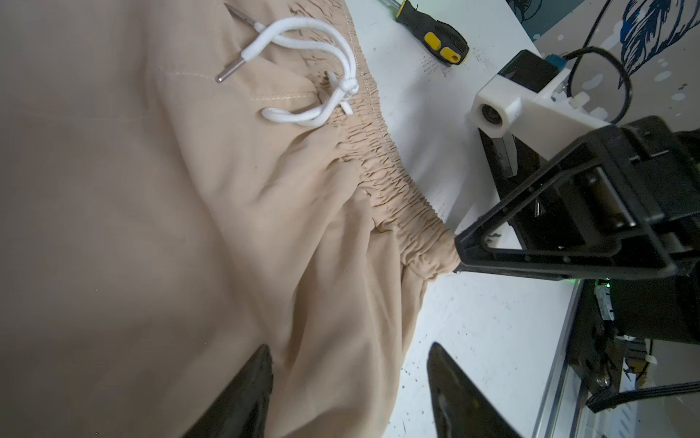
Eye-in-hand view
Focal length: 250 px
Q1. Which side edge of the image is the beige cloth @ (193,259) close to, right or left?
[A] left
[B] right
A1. [A]

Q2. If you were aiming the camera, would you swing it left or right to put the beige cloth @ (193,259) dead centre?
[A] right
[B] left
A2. [B]

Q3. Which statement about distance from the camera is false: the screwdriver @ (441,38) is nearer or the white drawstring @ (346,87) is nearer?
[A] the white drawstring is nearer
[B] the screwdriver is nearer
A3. [B]

